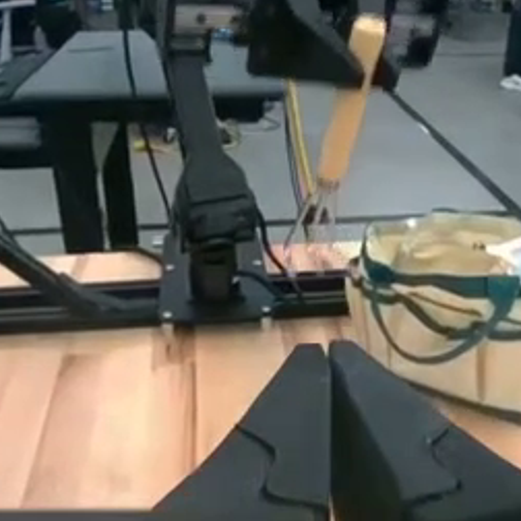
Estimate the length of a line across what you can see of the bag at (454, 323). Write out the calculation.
Real span ~ 17.7 cm
Opposite edges: (431, 387), (494, 218)
Span in pixels = sqrt((494 - 431)**2 + (387 - 218)**2) = 180 px
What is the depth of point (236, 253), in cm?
74.0
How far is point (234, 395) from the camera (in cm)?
63.9
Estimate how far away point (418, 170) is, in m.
3.603
